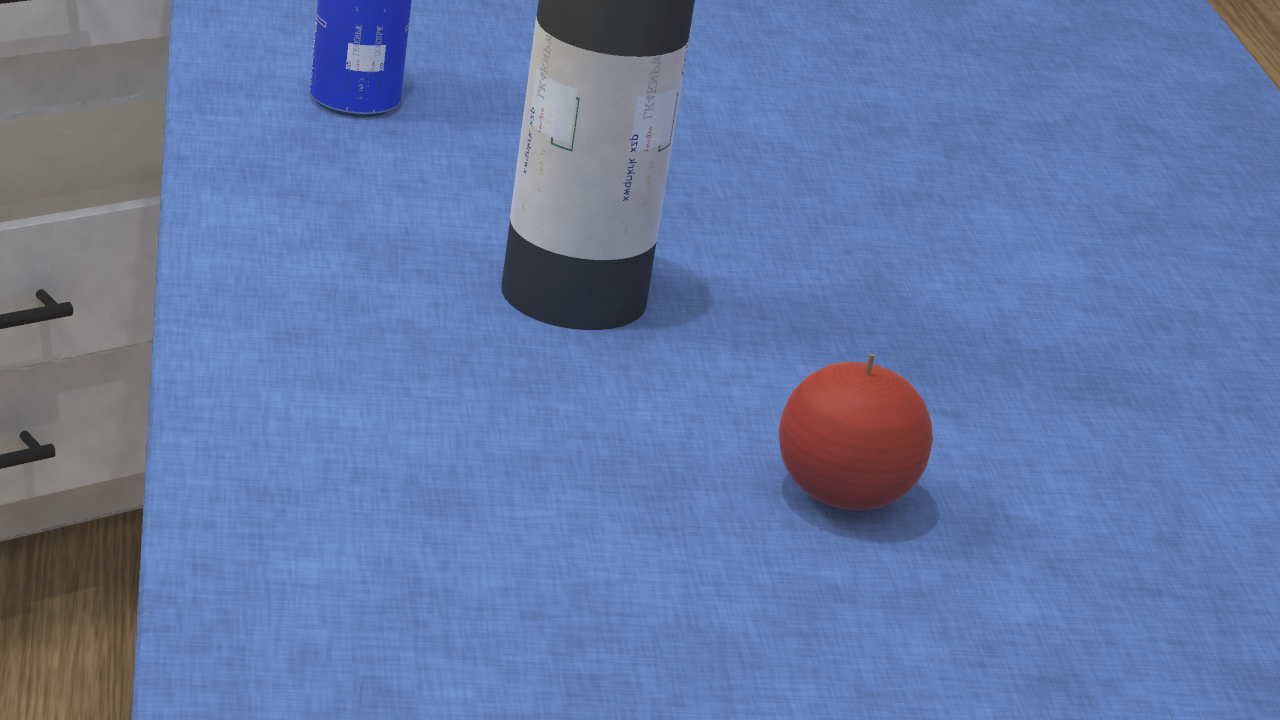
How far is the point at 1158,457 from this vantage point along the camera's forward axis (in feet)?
4.511

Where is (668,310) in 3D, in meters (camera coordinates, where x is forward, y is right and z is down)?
(1.441, 0.015, -0.026)

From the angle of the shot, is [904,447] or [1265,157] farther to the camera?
[1265,157]

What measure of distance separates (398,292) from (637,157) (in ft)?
0.479

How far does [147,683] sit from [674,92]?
0.432 meters

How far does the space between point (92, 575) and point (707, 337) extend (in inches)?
44.78

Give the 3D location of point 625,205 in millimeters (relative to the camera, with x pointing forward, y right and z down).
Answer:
(1380, -7, -77)

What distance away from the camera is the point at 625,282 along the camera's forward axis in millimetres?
1405

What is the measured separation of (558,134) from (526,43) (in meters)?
0.383

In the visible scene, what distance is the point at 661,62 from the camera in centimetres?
134.9

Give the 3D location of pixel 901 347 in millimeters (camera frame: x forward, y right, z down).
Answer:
(1441, 135, -6)

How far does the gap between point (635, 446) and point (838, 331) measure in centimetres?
18.0

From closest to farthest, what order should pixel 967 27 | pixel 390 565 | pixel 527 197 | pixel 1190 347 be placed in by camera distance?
pixel 390 565 → pixel 527 197 → pixel 1190 347 → pixel 967 27

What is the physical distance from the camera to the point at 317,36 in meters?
1.589

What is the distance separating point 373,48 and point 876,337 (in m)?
0.346

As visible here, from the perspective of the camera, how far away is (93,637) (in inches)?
92.01

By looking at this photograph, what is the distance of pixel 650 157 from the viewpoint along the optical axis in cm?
137.5

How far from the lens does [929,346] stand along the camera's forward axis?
144.6 centimetres

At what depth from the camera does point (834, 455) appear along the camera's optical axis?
125.1 centimetres

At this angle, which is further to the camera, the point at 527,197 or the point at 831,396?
the point at 527,197

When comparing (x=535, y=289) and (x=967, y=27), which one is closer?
(x=535, y=289)

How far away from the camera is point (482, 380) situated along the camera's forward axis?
1.348 meters

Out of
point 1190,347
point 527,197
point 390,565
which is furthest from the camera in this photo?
point 1190,347
